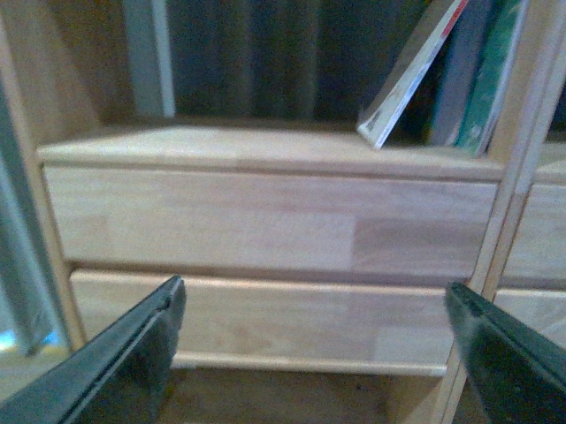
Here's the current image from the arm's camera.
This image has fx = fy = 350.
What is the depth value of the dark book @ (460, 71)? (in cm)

The dark book @ (460, 71) sits about 45 cm away.

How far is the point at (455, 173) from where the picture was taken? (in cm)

I'd estimate 41 cm.

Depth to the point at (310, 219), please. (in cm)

The camera is 44 cm from the point at (310, 219).

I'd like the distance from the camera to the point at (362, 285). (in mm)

I'd estimate 484 mm.

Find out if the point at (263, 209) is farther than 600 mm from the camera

No.

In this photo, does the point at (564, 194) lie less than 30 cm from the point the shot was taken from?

No.

